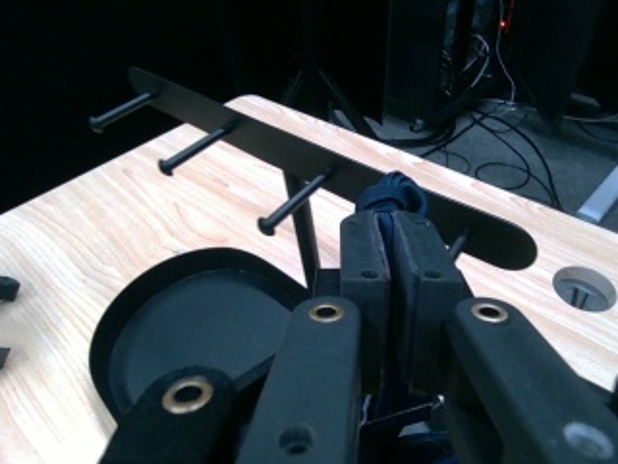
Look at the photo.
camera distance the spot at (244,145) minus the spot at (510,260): 7cm
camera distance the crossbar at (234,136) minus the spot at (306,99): -130cm
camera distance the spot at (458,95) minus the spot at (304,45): 26cm
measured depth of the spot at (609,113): 155cm
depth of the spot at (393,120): 174cm
